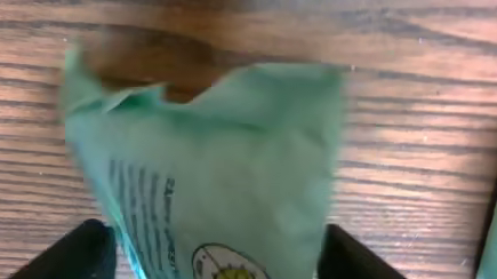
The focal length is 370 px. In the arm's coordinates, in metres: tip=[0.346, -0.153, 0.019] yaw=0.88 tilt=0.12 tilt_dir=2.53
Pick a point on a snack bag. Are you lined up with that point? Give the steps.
Snack bag: pixel (207, 159)
Where the gripper would land: (210, 188)
Error right in the image ≈ -0.001 m
Error up in the image ≈ 0.024 m
Image right, in the arm's axes = (cos(yaw), sin(yaw)) = (cos(0.88), sin(0.88)) = (0.637, 0.771)
Image up, in the arm's axes = (-sin(yaw), cos(yaw)) = (-0.771, 0.637)
Move = error right × image right + error up × image up = -0.001 × (0.637, 0.771) + 0.024 × (-0.771, 0.637) = (-0.019, 0.015) m
New position = tip + move = (0.346, -0.153) + (-0.019, 0.015) = (0.327, -0.138) m
Length of the move = √((-0.019)² + 0.015²) = 0.024 m
Lined up (within 0.02 m)? 0.024 ≥ 0.02, so no
